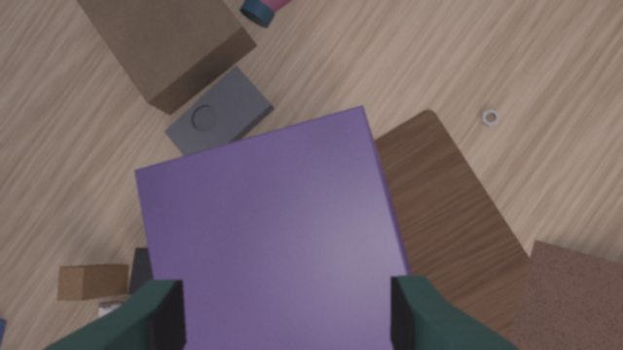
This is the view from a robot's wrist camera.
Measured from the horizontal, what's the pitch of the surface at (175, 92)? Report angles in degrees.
90 degrees.
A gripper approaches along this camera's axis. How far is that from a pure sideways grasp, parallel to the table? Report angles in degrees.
77 degrees.
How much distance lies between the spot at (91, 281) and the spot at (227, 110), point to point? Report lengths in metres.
0.19 metres.
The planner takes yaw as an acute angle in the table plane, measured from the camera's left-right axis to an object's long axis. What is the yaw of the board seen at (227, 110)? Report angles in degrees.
41 degrees.
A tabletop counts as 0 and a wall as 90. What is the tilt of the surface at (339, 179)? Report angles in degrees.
0 degrees.
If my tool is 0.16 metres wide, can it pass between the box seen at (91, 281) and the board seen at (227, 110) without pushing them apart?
No.
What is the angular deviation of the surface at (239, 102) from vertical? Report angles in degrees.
90 degrees.
